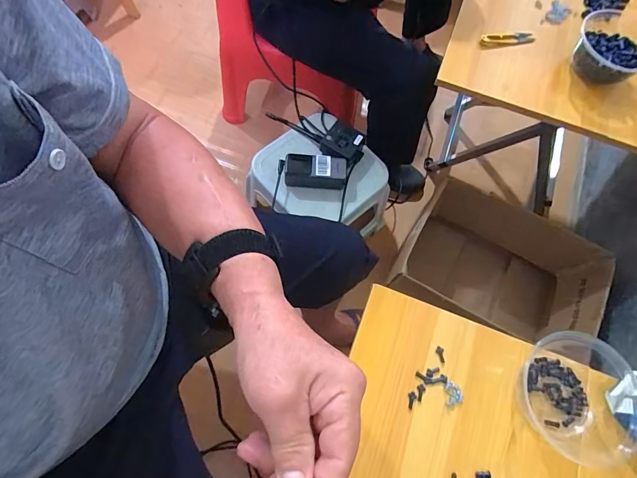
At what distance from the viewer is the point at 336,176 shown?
0.801 m

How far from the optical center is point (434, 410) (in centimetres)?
45.2

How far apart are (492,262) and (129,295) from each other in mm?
960

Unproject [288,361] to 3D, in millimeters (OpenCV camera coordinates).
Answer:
(-18, 73, 223)

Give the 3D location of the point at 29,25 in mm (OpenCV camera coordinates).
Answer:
(-172, -128, 222)

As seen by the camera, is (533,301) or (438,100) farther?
(438,100)

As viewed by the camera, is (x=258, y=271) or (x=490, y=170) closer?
(x=258, y=271)

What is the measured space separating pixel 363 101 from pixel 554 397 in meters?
1.073

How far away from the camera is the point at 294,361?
223mm

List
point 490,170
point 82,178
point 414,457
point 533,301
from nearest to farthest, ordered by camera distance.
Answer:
point 82,178
point 414,457
point 533,301
point 490,170

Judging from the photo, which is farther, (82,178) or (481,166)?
(481,166)

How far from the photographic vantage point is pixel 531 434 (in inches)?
17.52

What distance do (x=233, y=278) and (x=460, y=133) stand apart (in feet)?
3.850

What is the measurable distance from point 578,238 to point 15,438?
1.077 m

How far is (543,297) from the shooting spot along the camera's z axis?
979 mm

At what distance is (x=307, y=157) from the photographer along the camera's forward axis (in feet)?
2.667

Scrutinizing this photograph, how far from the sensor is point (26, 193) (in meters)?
0.208

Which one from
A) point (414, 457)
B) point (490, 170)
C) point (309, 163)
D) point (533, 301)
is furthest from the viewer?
point (490, 170)

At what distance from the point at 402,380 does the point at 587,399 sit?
232mm

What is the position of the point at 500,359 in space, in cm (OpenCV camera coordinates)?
(23.1, 15.3, 47.4)

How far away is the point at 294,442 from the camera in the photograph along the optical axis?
212mm

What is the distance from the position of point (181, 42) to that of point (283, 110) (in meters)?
0.597

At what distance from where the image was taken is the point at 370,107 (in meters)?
0.884
